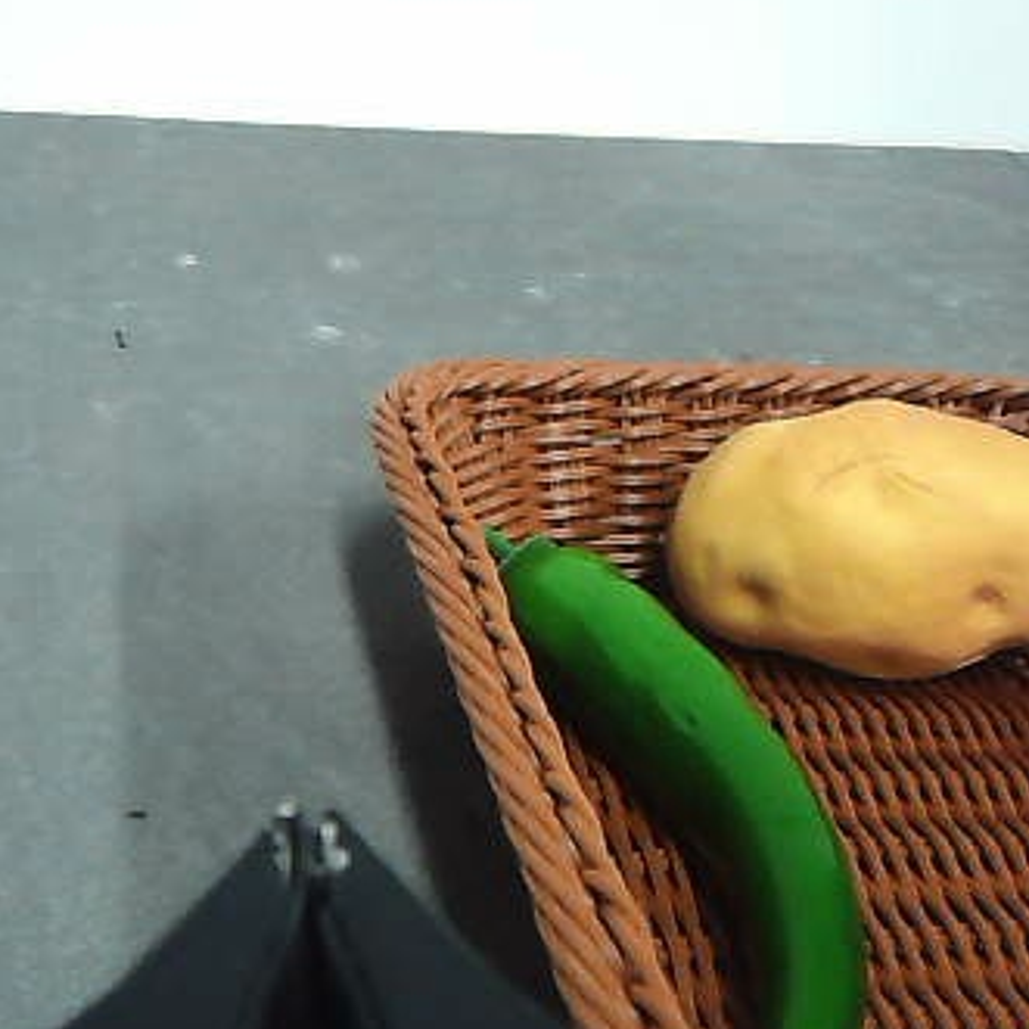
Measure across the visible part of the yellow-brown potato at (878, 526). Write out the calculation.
Actual size ≈ 6.5 cm
Endpoints: (878, 402), (878, 676)
Apparent size = 676 - 402 = 274 px
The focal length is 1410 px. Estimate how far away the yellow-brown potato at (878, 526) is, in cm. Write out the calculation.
Depth = focal length * actual size / apparent size = 1410 * 6.5 / 274 = 33.4 cm
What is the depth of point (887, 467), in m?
0.316
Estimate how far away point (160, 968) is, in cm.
9.8
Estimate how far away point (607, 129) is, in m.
0.779
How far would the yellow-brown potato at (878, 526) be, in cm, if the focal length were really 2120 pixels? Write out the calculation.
Depth = focal length * actual size / apparent size = 2120 * 6.5 / 274 = 50.3 cm
